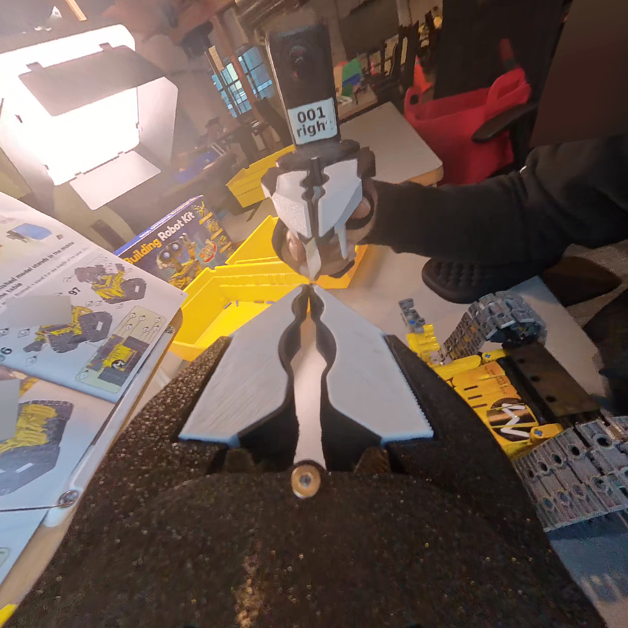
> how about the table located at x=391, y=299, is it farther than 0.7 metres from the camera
no
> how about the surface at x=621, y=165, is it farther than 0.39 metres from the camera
no
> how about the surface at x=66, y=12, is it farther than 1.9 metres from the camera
yes
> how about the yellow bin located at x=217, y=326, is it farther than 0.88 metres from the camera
no
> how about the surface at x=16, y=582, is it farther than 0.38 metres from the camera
no
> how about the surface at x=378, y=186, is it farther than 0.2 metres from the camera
yes
